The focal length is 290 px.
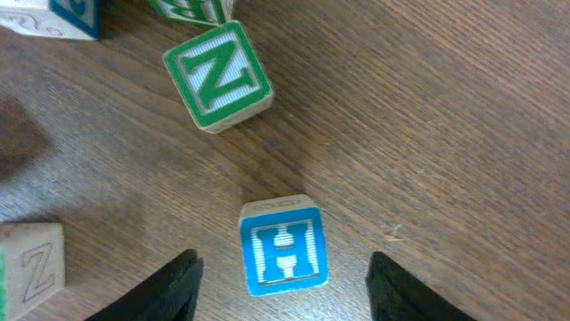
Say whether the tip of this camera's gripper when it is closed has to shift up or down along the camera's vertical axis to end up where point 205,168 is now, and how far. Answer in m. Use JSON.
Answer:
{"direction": "up", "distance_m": 0.030}

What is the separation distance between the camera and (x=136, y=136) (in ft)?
0.43

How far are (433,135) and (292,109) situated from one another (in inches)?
2.83

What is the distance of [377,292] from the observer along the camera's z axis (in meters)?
0.09

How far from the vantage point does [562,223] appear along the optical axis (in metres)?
0.15

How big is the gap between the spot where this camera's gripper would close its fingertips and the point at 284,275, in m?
0.01

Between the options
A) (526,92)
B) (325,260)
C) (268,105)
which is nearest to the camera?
(325,260)

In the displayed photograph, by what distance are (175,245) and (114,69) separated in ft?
0.28

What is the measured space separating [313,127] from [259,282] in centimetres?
7.3

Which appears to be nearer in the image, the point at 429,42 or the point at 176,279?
the point at 176,279

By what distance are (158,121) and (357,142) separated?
0.09m

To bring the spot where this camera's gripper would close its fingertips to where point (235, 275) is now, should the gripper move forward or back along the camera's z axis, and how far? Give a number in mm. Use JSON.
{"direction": "forward", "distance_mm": 42}

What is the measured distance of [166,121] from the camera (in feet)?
0.44

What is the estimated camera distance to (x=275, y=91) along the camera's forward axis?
137mm

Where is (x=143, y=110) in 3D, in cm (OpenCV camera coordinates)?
(-6.4, -2.3, 13.2)

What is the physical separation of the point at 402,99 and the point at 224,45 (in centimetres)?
9.0

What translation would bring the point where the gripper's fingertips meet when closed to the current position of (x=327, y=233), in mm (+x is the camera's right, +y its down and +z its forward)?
(22, 1, 46)

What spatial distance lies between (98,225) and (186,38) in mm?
95

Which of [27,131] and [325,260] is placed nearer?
[325,260]

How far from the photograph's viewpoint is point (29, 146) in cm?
12.8

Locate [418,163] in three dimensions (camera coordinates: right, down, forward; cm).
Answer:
(6.8, 0.2, 14.4)

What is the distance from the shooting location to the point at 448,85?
0.473 feet

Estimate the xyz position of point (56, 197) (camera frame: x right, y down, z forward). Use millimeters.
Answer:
(-102, 17, 130)

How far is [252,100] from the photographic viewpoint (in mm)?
104

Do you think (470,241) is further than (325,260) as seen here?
Yes

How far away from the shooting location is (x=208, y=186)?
0.14 meters

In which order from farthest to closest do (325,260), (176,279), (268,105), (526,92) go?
(526,92)
(268,105)
(325,260)
(176,279)
